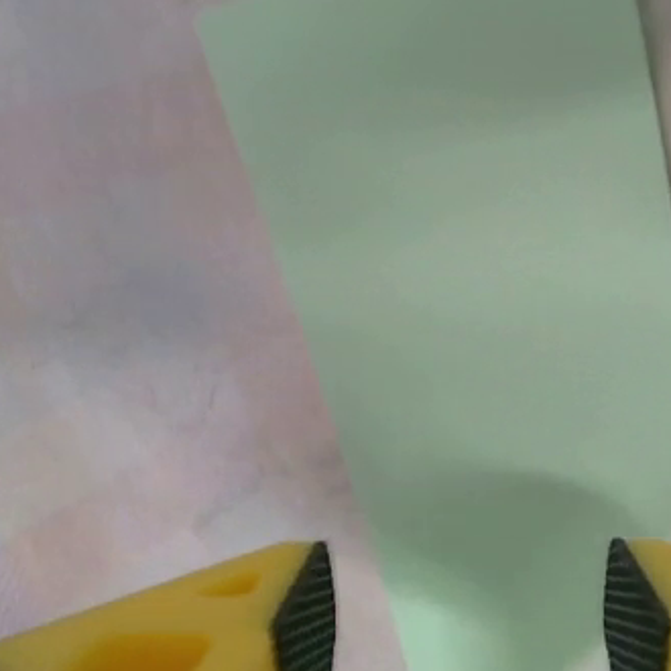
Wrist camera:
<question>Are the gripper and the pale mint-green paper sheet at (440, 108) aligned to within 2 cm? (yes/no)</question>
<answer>No.</answer>
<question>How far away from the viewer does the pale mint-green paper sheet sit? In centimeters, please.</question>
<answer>Approximately 15.4 cm.</answer>
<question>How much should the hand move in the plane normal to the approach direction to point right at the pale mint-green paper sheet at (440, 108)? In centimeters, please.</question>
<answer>0.5 cm left and 3.4 cm up.</answer>
